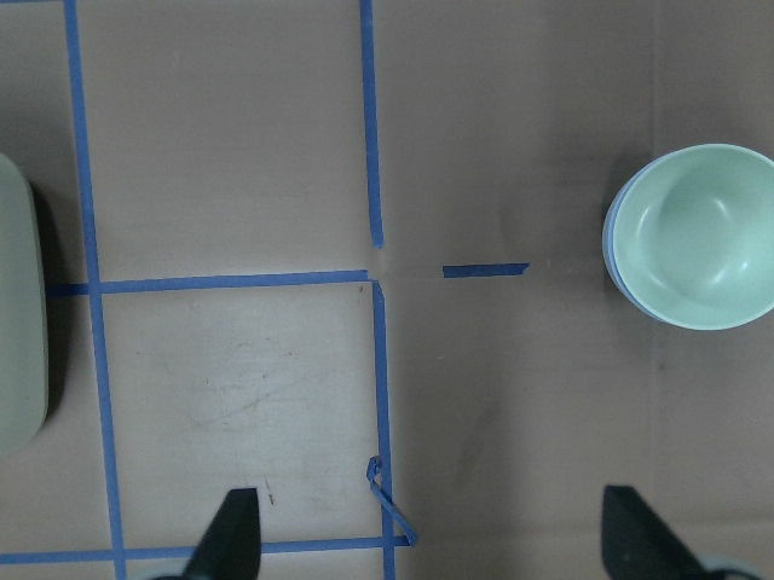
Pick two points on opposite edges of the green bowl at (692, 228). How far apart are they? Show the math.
Actual span: about 13.6 cm
Opposite edges: (692, 148), (692, 328)
Span in the image = 328 - 148 = 180 px
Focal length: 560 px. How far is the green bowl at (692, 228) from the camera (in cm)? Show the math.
Distance from the camera = focal length * actual span / span in the image = 560 * 13.6 / 180 = 42.3 cm
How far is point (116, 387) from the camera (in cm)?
48.2
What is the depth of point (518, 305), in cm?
48.2
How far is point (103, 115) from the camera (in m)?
0.46
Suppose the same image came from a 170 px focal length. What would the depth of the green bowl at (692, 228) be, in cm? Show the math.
Distance from the camera = focal length * actual span / span in the image = 170 * 13.6 / 180 = 12.8 cm
